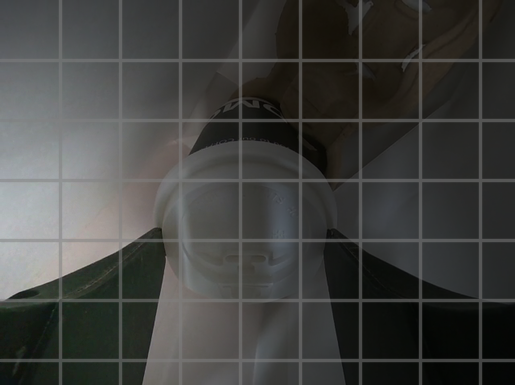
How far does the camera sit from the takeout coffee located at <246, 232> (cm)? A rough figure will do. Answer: approx. 15 cm
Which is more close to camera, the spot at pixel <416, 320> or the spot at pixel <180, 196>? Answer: the spot at pixel <416, 320>
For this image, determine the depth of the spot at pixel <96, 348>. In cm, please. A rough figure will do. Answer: approx. 8 cm
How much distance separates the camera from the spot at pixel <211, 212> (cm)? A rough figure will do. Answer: approx. 14 cm
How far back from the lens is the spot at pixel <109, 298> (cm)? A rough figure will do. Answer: approx. 9 cm
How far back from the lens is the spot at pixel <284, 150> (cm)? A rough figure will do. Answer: approx. 14 cm
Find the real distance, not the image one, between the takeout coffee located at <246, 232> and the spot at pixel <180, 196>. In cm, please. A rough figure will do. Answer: approx. 3 cm
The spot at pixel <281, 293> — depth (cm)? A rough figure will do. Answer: approx. 16 cm
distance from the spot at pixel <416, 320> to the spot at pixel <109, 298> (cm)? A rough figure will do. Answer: approx. 8 cm
